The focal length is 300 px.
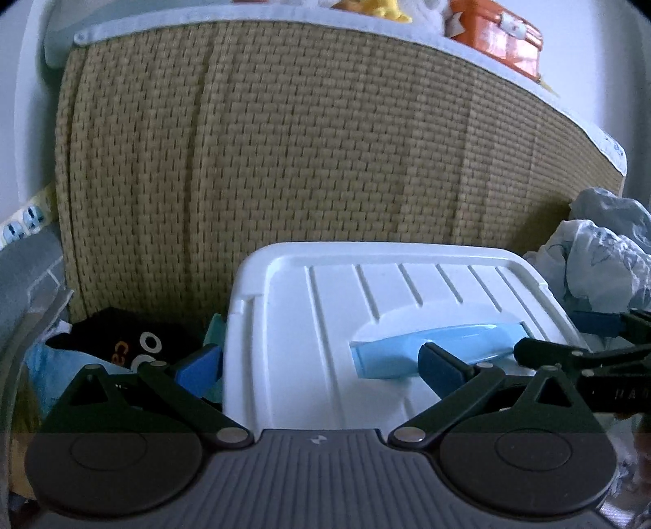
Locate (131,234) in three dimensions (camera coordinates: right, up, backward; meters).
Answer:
(-0.225, 0.045, -0.307)

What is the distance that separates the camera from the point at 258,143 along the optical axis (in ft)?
0.993

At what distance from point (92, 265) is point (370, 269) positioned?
1.116 ft

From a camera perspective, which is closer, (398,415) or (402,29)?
(398,415)

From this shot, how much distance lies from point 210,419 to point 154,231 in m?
0.309

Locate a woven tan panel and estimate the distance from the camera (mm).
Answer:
[284,142], 309 mm

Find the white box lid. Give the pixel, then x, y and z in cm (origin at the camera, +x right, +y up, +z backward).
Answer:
(309, 325), at (-0.7, -2.9, -16.8)

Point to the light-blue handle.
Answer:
[435, 337]

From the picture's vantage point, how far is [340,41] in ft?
0.892

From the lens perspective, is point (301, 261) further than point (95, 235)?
No

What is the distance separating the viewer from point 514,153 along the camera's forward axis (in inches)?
14.55

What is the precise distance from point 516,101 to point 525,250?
24.7cm

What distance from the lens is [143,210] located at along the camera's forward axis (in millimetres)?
300

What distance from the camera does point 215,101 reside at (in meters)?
0.273

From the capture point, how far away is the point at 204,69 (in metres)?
0.257

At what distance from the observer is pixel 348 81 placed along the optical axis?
0.295 meters

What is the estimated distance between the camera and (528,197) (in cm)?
40.3

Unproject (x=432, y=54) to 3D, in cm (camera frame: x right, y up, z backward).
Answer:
(14.0, 27.5, -29.2)

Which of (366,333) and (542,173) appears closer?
(366,333)

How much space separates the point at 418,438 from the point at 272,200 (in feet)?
1.001
